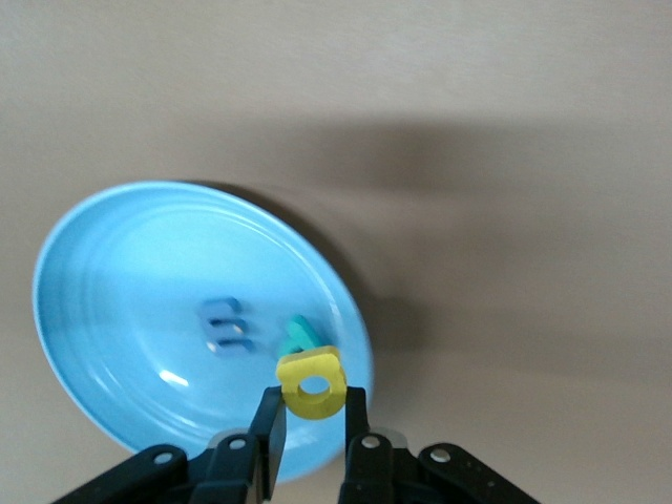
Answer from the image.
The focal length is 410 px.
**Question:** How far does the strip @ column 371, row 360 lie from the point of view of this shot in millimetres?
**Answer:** No strip in view, so I can't say.

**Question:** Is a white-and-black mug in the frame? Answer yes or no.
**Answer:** no

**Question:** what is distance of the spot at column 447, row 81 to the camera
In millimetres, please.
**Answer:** around 180 millimeters

